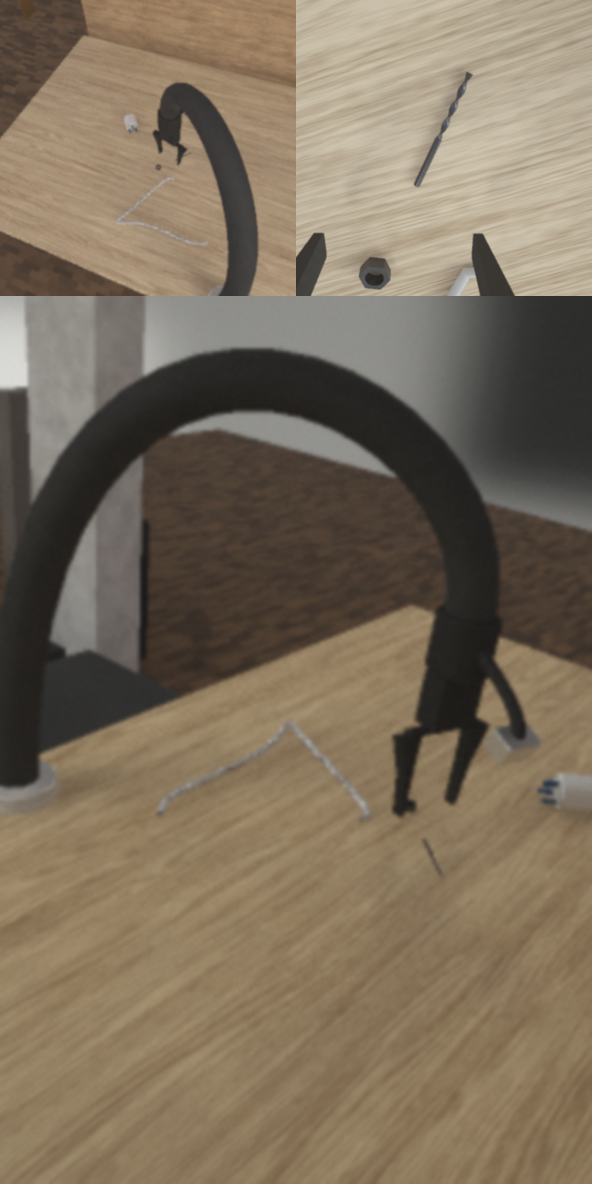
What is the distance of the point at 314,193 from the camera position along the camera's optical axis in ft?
0.52

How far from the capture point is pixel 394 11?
0.439 feet

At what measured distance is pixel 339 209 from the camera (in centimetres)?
16.5

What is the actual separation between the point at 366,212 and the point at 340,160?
0.03m

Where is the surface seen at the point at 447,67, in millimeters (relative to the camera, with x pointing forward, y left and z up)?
(145, -1, 38)

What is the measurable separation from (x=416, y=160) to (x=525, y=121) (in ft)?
0.19

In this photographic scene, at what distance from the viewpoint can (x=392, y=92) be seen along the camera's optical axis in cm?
14.6

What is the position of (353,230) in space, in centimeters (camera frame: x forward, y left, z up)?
(17.0, 5.1, -4.7)

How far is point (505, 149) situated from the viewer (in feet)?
0.54

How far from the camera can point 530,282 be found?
0.20m

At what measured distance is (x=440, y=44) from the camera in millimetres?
141

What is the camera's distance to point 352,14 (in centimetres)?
13.2

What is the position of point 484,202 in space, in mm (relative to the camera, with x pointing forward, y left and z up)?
(174, -23, -31)

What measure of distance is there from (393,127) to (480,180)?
5.5cm

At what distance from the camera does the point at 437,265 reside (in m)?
0.19
